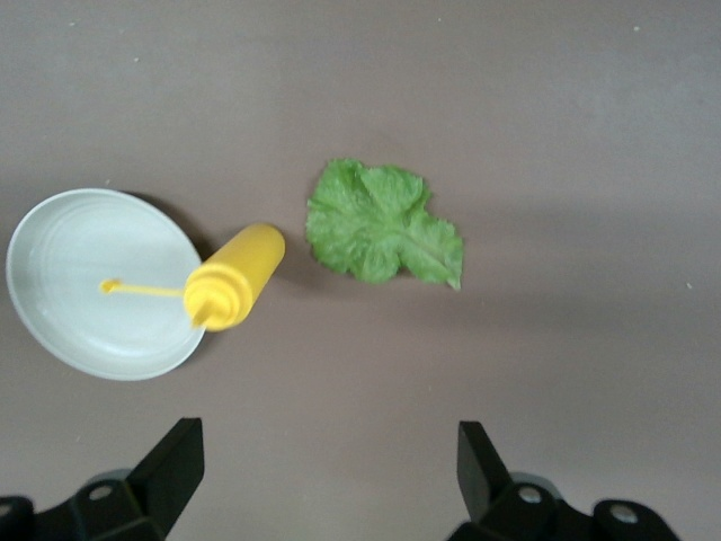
[request] Seen from the wrist camera, is moving the plate at <86, 237> toward the green lettuce leaf a move to the right or to the left?
[reply] right
[request] Is 0.48 meters forward too short, in the sense that the gripper's fingertips would stop short of the plate at <86, 237>? Yes or no?
[reply] no
[request] Which vertical direction in the frame moves the gripper toward the plate at <86, 237>?
[reply] up
[request] Should the gripper go down or up in the frame to widen its gap from the green lettuce leaf?
[reply] down
